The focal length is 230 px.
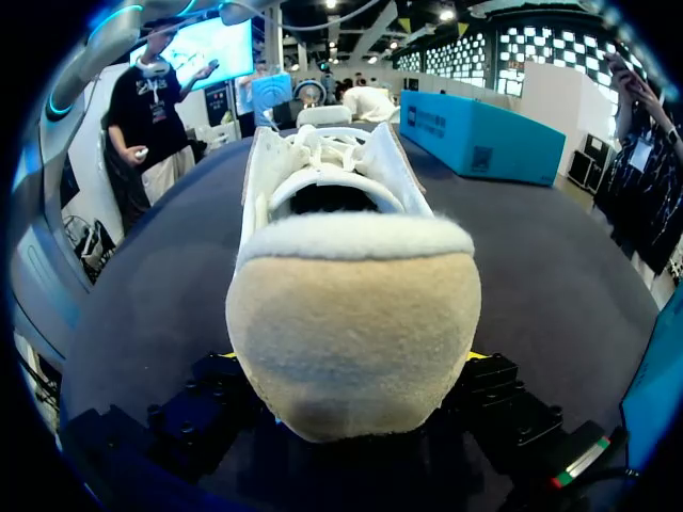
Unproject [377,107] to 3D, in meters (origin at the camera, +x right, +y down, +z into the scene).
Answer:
(0.202, -1.522, 1.817)

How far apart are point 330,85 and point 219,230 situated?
343.6 centimetres

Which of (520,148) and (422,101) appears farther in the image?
(422,101)

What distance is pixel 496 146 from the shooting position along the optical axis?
11.79 inches

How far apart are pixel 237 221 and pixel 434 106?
420 mm

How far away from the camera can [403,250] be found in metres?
0.045

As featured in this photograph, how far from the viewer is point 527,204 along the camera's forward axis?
0.939 feet

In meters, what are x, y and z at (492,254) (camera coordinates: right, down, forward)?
(0.139, -0.008, 0.199)

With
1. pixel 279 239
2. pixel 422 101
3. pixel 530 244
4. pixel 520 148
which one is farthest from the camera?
pixel 422 101

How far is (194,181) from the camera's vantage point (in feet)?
1.304

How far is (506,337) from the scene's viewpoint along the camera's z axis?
0.134 metres

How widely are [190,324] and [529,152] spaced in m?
0.574

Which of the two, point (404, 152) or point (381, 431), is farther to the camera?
point (404, 152)

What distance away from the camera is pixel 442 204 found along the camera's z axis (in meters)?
0.269

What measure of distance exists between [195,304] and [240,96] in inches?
138.49

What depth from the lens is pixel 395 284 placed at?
4.4 centimetres

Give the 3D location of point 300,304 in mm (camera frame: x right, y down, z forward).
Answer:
(-11, 8, 43)

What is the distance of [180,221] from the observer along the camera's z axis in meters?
0.269

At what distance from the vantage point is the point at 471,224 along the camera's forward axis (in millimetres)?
237

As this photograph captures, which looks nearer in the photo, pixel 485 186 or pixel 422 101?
pixel 485 186

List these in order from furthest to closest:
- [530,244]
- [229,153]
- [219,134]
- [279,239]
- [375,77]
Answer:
1. [375,77]
2. [219,134]
3. [229,153]
4. [530,244]
5. [279,239]

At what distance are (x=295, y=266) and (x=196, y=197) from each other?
415 millimetres

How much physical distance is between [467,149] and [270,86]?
3092mm
